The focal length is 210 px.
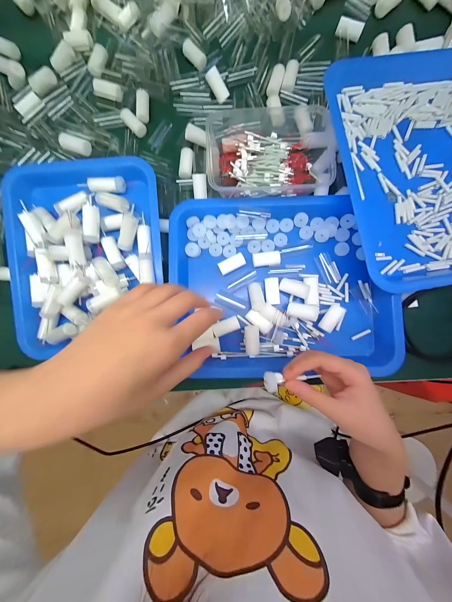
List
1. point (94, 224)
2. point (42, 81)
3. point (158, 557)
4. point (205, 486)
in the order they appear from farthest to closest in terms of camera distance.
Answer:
point (42, 81) > point (94, 224) > point (205, 486) > point (158, 557)

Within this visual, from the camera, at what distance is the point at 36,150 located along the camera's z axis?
34.4cm

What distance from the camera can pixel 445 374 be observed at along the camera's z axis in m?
0.307

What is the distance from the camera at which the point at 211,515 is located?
216mm

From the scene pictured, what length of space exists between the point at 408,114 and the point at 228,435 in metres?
0.554

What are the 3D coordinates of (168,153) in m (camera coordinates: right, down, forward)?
(-0.094, -0.243, 0.341)

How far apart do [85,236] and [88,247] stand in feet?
0.092

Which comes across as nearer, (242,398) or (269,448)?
(269,448)

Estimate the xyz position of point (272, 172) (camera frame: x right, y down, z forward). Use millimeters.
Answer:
(69, -190, 305)

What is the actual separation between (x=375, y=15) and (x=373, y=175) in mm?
311

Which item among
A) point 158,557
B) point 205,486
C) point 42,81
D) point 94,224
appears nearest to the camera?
point 158,557

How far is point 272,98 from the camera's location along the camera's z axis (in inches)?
13.31

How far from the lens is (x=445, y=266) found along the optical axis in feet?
0.965

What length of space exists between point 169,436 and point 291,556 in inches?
10.76

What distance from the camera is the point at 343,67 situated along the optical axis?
0.287 m

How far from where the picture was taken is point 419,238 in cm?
29.4

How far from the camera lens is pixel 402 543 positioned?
245 millimetres

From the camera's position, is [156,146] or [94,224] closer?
[94,224]

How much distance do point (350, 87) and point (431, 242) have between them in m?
0.257

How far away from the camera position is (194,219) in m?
0.324

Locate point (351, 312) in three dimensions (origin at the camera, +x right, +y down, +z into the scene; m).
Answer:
(0.193, 0.018, 0.319)

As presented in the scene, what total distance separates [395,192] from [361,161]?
0.219ft

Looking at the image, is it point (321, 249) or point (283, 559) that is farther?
point (321, 249)
